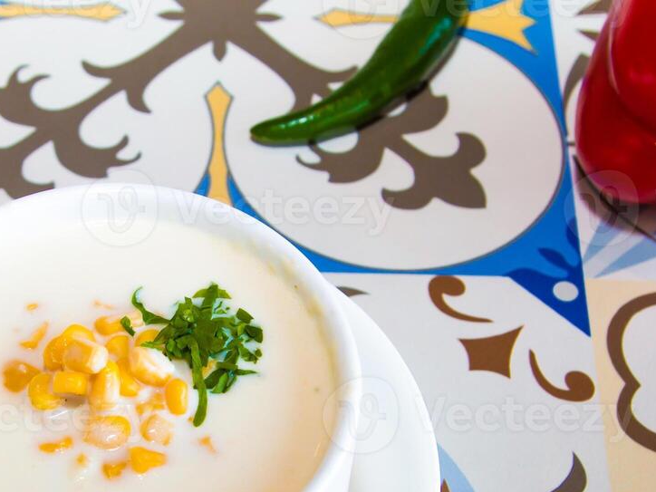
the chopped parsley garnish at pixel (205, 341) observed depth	393 mm.
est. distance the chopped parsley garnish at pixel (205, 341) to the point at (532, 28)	257 mm.
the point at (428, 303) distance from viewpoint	504 mm.
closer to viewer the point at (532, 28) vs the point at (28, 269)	The point at (28, 269).
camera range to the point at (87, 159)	547 mm.
